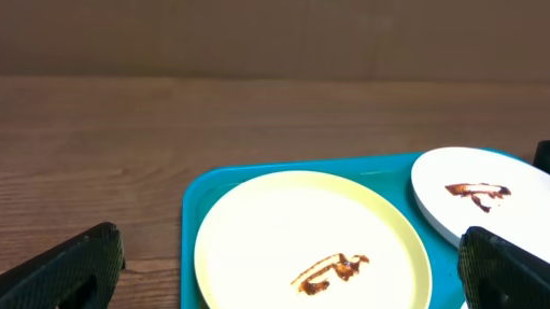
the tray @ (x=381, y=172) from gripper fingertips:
33.0 centimeters
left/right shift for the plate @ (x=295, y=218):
right: 0.4 centimeters
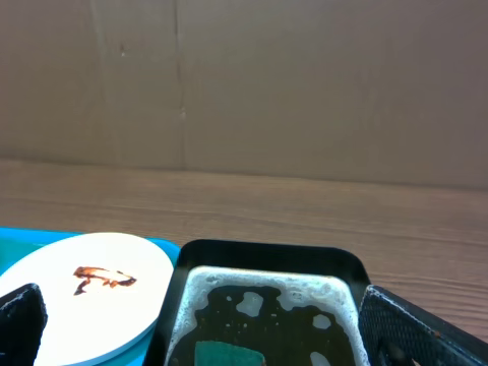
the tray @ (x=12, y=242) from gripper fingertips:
42.9 centimeters
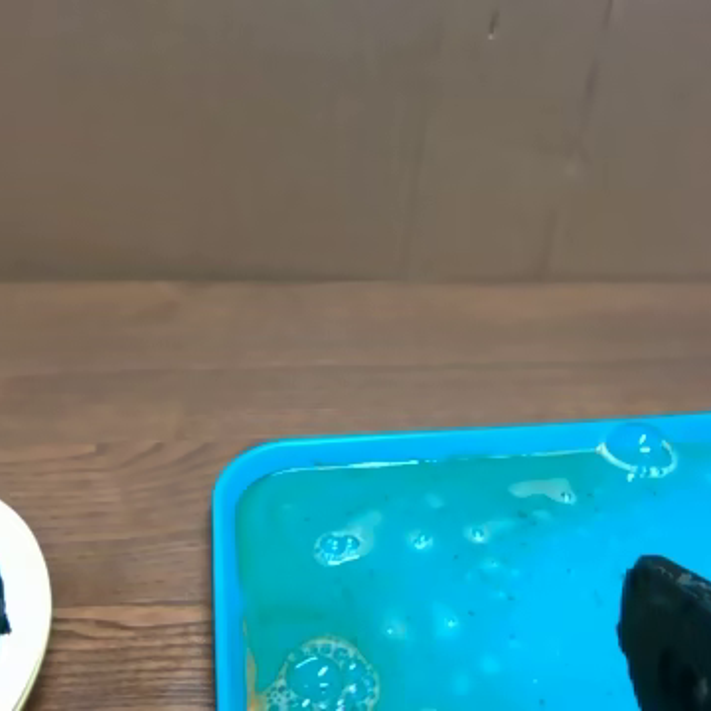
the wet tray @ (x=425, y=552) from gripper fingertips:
24.0 centimeters
